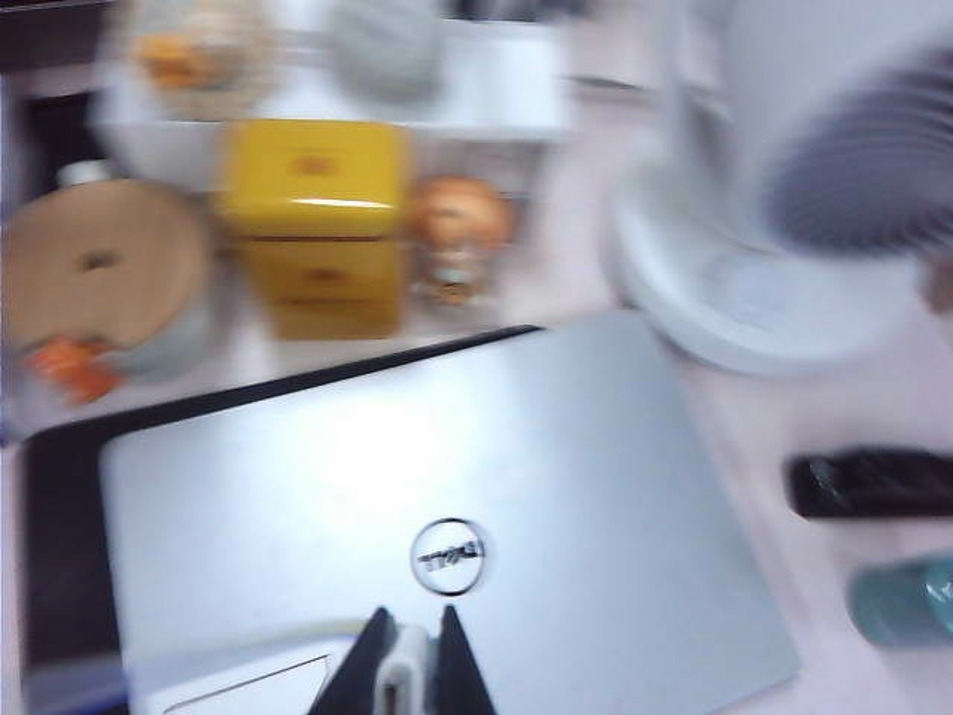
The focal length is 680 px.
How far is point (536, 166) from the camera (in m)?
0.395
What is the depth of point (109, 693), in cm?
33.4
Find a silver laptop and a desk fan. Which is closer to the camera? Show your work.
Silver laptop: pixel (524, 483), depth ≈ 38.6 cm
Desk fan: pixel (779, 201), depth ≈ 32.5 cm
Compare the depths: 32.5 < 38.6
Answer: desk fan
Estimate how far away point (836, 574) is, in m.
0.408
